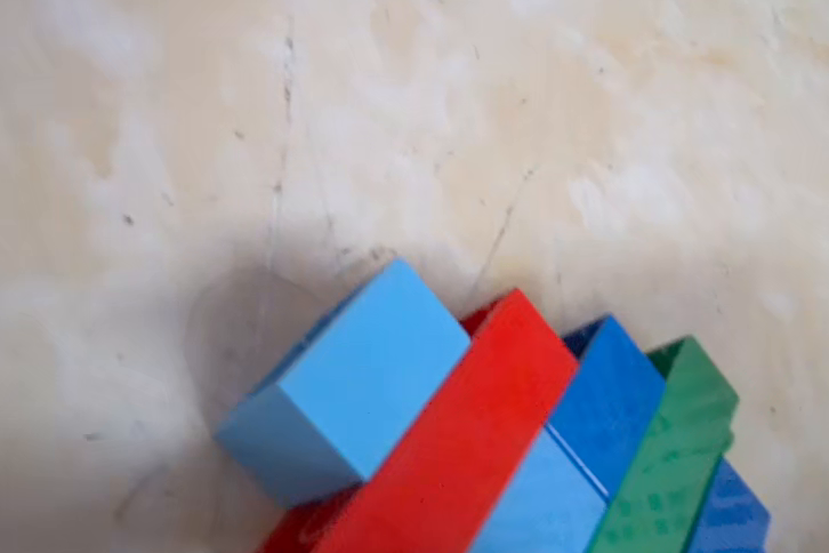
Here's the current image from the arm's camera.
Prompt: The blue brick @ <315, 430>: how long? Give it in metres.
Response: Around 0.042 m, longest side.

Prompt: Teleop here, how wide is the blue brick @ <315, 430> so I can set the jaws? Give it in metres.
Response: Just about 0.021 m.

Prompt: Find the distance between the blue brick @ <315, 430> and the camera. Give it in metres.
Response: Its depth is about 0.114 m.

